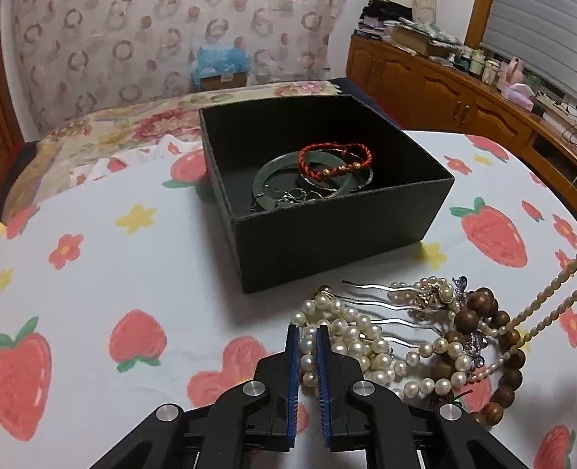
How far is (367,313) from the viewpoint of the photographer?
0.473 feet

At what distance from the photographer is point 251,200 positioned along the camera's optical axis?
196 mm

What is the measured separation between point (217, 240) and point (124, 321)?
0.077 m

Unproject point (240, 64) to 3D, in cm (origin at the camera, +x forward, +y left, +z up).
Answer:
(160.3, 33.1, 113.8)

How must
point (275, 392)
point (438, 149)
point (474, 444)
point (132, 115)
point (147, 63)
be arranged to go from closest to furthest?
point (474, 444)
point (275, 392)
point (438, 149)
point (132, 115)
point (147, 63)

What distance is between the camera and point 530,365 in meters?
0.116

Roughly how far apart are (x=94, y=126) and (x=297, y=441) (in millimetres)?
1251

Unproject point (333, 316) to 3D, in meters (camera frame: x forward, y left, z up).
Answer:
(0.134, -0.022, -0.041)

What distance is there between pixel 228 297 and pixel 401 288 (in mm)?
100

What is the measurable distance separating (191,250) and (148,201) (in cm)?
6.9

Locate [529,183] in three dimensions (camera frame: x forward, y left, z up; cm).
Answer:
(27.7, -33.0, 8.3)

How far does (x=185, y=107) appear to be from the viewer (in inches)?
39.81

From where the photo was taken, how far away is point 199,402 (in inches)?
4.27

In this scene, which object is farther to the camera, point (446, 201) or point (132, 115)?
point (132, 115)

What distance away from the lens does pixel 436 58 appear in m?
1.216

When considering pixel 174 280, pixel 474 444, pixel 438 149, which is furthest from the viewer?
pixel 438 149

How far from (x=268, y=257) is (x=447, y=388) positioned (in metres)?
0.104

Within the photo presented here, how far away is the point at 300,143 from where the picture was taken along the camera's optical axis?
22.9 centimetres

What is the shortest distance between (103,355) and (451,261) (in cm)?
22.8

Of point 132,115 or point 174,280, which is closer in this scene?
point 174,280

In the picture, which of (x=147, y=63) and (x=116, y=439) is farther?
(x=147, y=63)

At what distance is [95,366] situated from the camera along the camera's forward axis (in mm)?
113

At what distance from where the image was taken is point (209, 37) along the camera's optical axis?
1.484m
